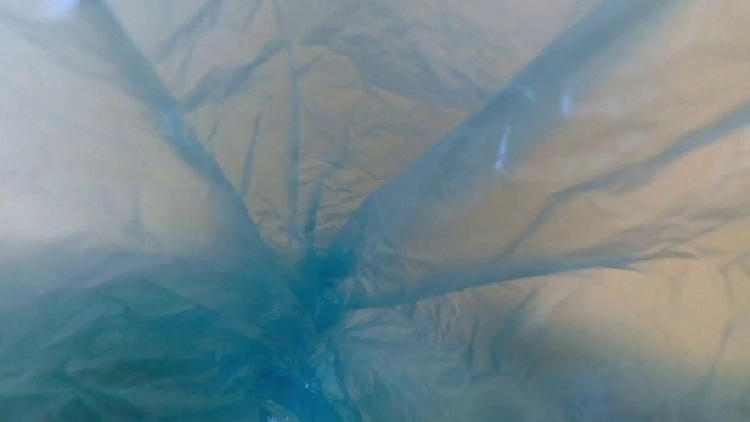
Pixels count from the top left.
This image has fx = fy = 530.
(1) In this wrist-cam shot, is the trash bag at <388, 215> on the left or the right side of the fingers? Use a full sentence.
Solution: To bring the tool in line with the trash bag at <388, 215>, nudge it right.
(2) How far in front of the tool tip does the trash bag at <388, 215> sit along the tool axis, ignoring sideways offset? Use a full sentence.
Solution: To be level with the trash bag at <388, 215>, the gripper must still advance 2.2 centimetres.
